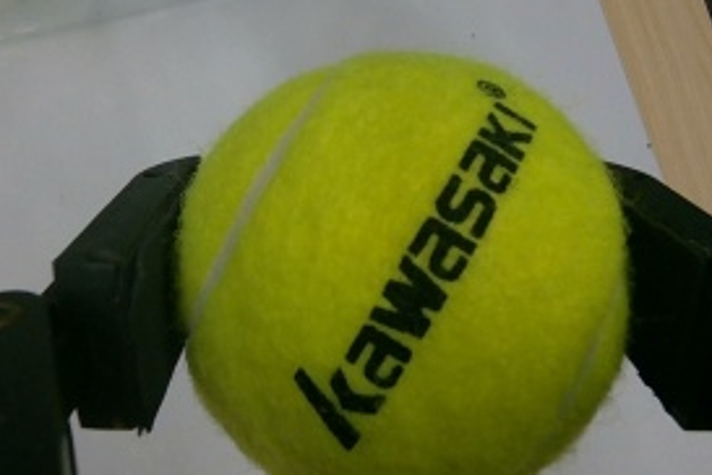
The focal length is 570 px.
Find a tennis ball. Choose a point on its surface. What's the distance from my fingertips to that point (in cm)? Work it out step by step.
Where the fingertips would meet: at (385, 194), depth ≈ 11.2 cm
Tennis ball: at (405, 309), depth ≈ 6.3 cm
Ahead = object depth − fingertip depth = 6.3 − 11.2 = -4.9 cm
Right of the fingertips ≈ -0.2 cm
Down from the fingertips ≈ 1.0 cm
Straight-line distance = √(ahead² + right² + down²) = √((-4.9)² + (-0.2)² + 1.0²) = 5.0 cm
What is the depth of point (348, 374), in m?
0.064
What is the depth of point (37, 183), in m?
0.243
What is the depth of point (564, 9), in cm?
32.0
